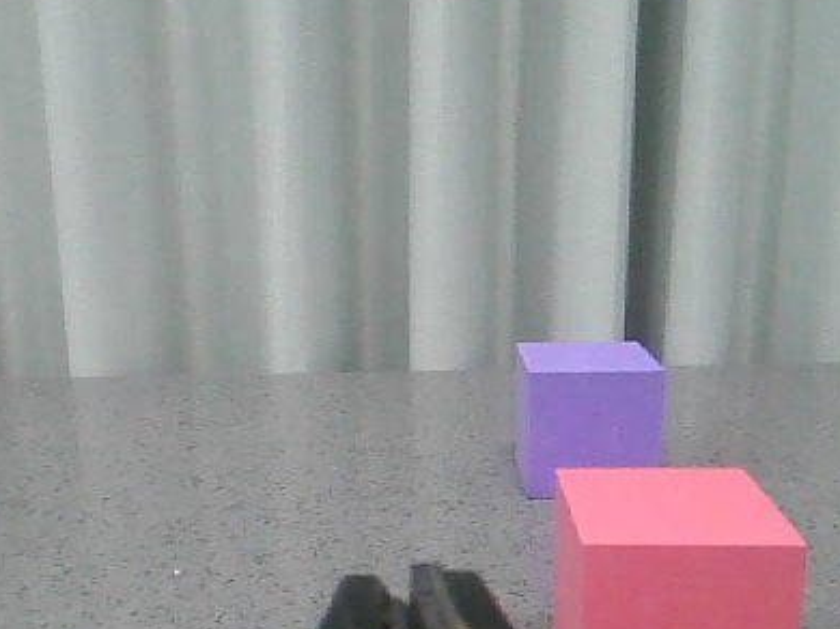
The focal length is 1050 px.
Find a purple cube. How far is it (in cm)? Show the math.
Pixel: (591, 397)
Edges: (517, 420), (662, 420)
Size in the image = 662 - 517 = 145 px
Actual size ≈ 6.5 cm
Distance from the camera = focal length × actual size / size in the image = 1050 × 6.5 / 145 = 47.1 cm
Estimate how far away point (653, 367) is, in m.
0.473
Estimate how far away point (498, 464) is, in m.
0.531
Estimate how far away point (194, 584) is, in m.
0.404
